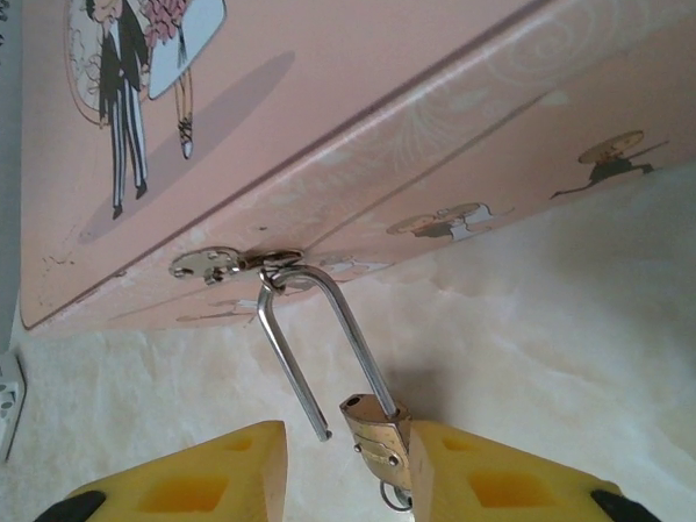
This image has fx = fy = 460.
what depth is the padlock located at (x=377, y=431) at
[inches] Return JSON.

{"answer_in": 5.4}

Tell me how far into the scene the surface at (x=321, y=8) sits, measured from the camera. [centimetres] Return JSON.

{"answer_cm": 7.8}

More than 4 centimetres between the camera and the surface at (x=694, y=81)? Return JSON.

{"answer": true}

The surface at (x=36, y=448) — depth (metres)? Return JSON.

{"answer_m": 0.407}

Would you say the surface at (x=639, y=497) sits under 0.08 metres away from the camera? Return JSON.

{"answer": false}

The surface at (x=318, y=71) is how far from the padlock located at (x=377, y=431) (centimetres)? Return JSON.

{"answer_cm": 10.5}

